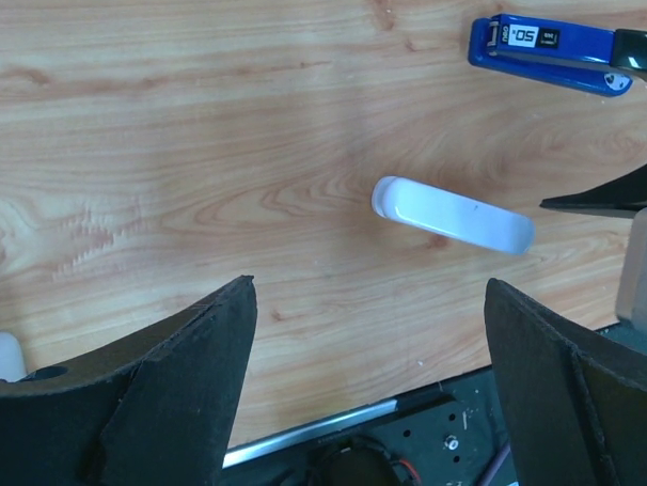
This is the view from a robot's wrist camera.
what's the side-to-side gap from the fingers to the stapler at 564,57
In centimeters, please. 12.9 cm to the right
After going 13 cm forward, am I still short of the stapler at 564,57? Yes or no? Yes
